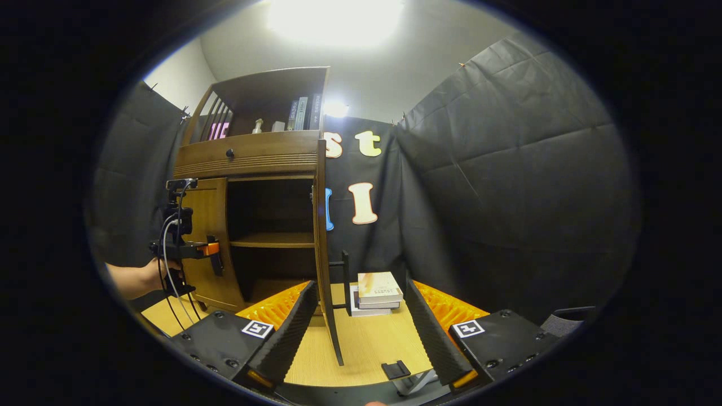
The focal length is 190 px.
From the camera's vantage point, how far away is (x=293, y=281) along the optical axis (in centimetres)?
79.2

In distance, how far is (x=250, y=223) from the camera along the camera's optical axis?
749mm

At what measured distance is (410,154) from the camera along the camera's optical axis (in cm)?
118.5

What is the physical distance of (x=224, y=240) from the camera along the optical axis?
1.385 feet

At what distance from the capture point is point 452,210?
79.2cm

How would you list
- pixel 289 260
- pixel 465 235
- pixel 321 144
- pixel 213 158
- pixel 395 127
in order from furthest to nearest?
1. pixel 395 127
2. pixel 289 260
3. pixel 465 235
4. pixel 213 158
5. pixel 321 144

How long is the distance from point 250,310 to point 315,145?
0.51 m

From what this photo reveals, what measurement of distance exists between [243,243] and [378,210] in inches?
37.51

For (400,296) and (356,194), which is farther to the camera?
(356,194)

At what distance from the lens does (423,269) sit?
98.6 cm

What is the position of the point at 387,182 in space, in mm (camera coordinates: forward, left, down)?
(1313, -182, -201)

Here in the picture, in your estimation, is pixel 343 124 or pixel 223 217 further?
pixel 343 124

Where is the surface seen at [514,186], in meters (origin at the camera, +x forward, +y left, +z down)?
(0.459, -0.512, -0.078)

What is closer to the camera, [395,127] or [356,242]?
[356,242]

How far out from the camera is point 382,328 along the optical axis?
0.52m

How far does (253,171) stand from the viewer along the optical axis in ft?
1.47

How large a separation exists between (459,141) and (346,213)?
0.84m

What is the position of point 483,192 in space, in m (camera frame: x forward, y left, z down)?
(0.603, -0.471, -0.065)

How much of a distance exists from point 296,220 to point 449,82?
3.863 ft

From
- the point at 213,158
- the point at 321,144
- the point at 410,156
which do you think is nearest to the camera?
the point at 321,144

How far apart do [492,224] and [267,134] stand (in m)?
0.85

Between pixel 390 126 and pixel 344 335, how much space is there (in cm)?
170.0

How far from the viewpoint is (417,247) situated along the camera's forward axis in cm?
105.2
